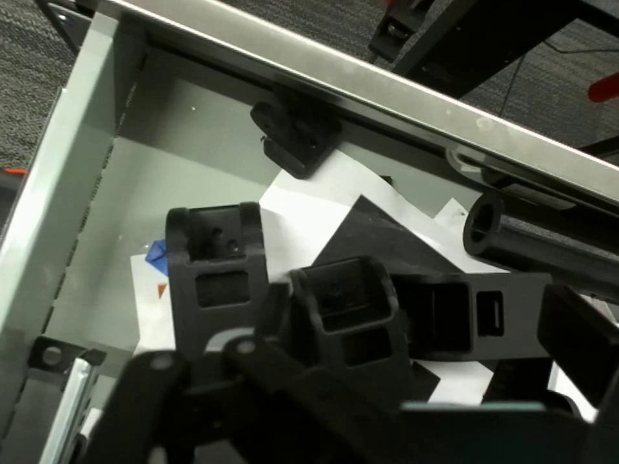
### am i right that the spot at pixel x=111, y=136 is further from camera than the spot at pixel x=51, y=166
yes

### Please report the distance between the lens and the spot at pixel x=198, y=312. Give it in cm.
Close to 21.5 cm.

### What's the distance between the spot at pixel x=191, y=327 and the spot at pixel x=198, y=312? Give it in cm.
Somewhere around 0.7 cm.

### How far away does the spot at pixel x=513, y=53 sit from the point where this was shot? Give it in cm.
Around 48.3 cm.

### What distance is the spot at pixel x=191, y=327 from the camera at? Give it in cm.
About 21.4 cm.

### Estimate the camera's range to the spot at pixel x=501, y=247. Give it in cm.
The camera is 26.0 cm from the spot at pixel x=501, y=247.

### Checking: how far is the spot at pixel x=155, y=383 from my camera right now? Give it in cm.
10.1 cm.

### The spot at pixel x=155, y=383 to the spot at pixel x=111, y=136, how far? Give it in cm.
That's roughly 18.5 cm.

